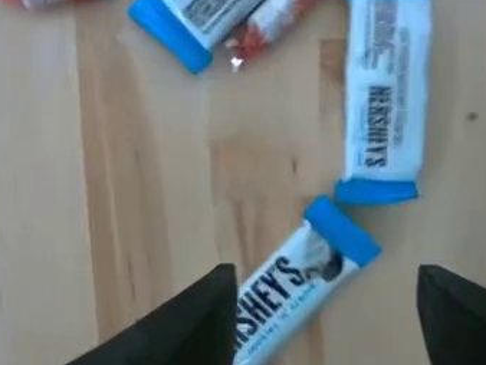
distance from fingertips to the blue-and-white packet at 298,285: 7.7 cm.
